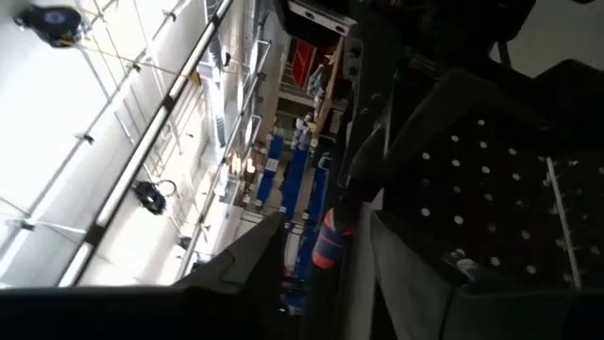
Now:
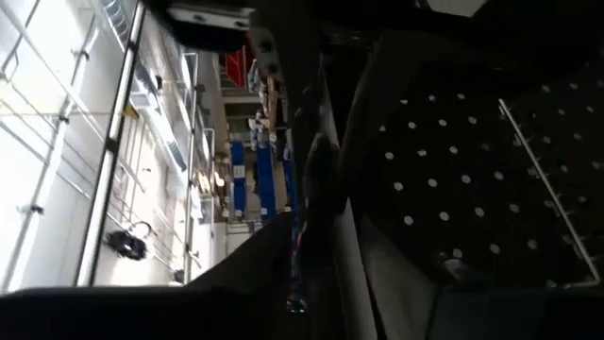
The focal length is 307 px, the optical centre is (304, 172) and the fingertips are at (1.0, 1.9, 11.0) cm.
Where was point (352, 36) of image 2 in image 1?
[427, 65]
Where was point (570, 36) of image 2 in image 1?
out of view
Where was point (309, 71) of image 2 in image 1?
[386, 82]
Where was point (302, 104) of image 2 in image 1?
[368, 106]
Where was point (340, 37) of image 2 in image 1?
[417, 63]
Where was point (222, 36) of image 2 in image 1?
[319, 34]
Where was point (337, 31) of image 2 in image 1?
[416, 57]
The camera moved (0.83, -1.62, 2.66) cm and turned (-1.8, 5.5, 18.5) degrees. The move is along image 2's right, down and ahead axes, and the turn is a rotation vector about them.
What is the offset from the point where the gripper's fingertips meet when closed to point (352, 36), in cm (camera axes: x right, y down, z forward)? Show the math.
In image 1: (427, 65)
Lens distortion: small
Corrected for the turn = (427, 65) rotated by (1.8, -5.5, -18.5) degrees = (355, 29)
Disparity in y = 29 - 36 = -7 px, too small to triangulate
Depth by eye ~ 13.1 cm
Right of the camera = (x - centre x) * depth / focal length = (352 - 304) * 13.1 / 307 = 2.0 cm
Down from the camera = (y - centre y) * depth / focal length = (36 - 172) * 13.1 / 307 = -5.8 cm
From the fingertips = (right, down, depth) - fingertips = (2.0, -5.8, 13.1) - (1.0, 1.9, 11.0) = (1.0, -7.7, 2.1) cm
If I closed now, would that point be between the fingertips? no
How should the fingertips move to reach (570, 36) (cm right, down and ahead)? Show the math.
In image 1: out of view, so can't triangulate
Depth by eye ~ 11.6 cm
Right of the camera ~ 10.2 cm
Down from the camera ~ -5.2 cm
From the fingertips = (right, down, depth) - fingertips = (10.2, -5.2, 11.6) - (1.0, 1.9, 11.0) = (9.2, -7.1, 0.6) cm
If I closed now, would that point be between the fingertips? no
